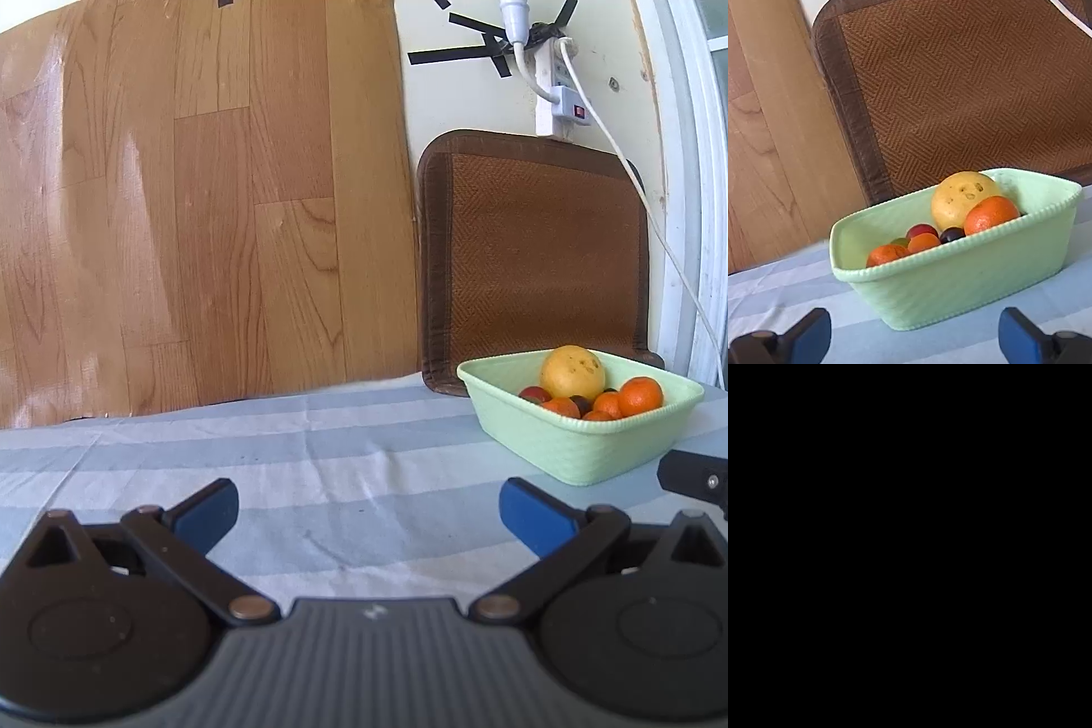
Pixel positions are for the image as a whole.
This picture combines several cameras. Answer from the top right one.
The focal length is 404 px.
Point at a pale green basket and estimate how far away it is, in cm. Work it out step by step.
Location: (965, 283)
Opposite edges: (847, 284), (1078, 204)
Size in pixels = √((1078 − 847)² + (284 − 204)²) = 244 px
True size ≈ 14.8 cm
Depth = focal length × true size ÷ size in pixels = 404 × 14.8 ÷ 244 = 24.5 cm
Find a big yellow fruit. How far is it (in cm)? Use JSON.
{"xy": [961, 196], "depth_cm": 33.2}
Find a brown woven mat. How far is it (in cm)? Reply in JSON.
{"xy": [976, 69], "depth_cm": 46.9}
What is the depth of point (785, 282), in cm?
42.0
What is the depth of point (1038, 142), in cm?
50.4
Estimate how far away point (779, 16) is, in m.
0.444
